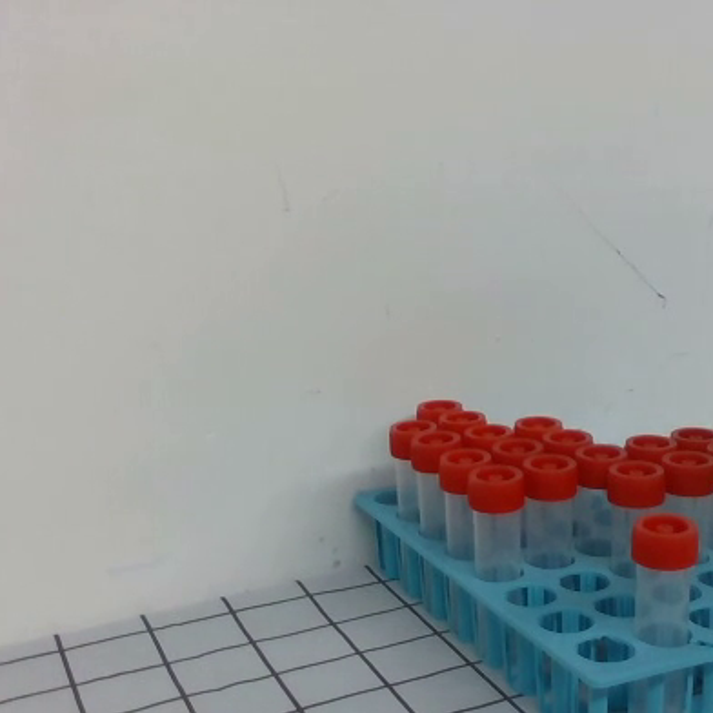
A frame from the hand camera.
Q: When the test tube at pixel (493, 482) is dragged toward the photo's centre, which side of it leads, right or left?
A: left
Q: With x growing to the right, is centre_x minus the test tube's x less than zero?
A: yes
